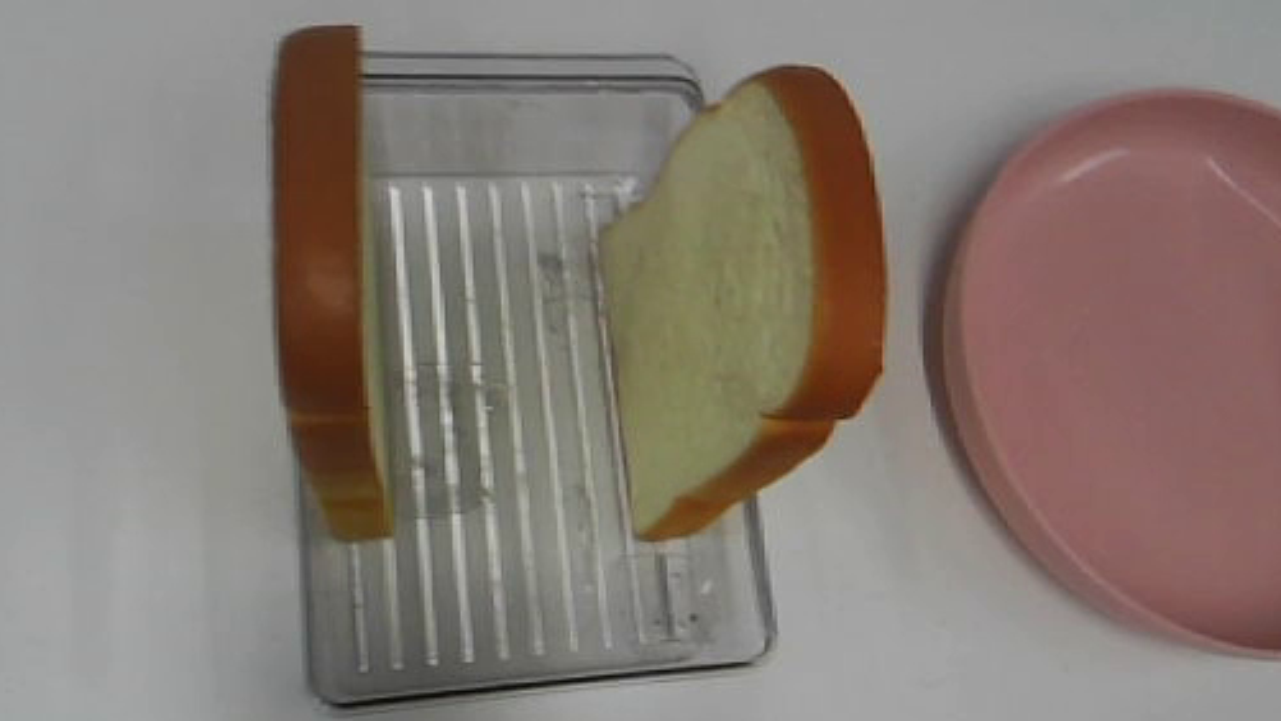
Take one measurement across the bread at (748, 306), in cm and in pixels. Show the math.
True span ≈ 10.0 cm
Opposite edges: (722, 103), (771, 481)
Span in pixels = √((771 − 722)² + (481 − 103)²) = 381 px
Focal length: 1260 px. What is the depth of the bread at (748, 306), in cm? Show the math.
Distance from the camera = focal length × true span / span in pixels = 1260 × 10.0 / 381 = 33.1 cm
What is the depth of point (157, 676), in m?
0.375
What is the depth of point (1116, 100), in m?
0.454
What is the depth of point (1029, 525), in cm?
41.8
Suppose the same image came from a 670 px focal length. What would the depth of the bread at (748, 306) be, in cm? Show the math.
Distance from the camera = focal length × true span / span in pixels = 670 × 10.0 / 381 = 17.6 cm
